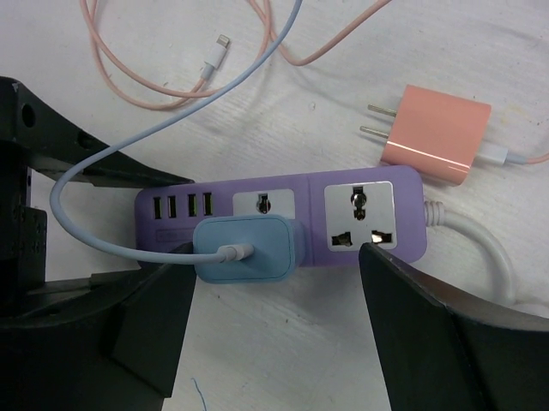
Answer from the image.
**Question:** If a laser pointer held at the light blue plastic charger plug put its dot on the purple plastic power strip, in which direction across the image was it shining, left or right?
**Answer:** left

**Question:** Should I tell a person facing the camera to turn to their right from the light blue plastic charger plug to find the purple plastic power strip?
**Answer:** yes

**Question:** Towing the purple plastic power strip and the light blue plastic charger plug away from the lens together, is the light blue plastic charger plug the trailing one?
**Answer:** yes

**Question:** Using a heat-style depth colormap where near is light and far is dark, would the purple plastic power strip or the light blue plastic charger plug be the lighter patch? Answer the purple plastic power strip or the light blue plastic charger plug.
**Answer:** the light blue plastic charger plug

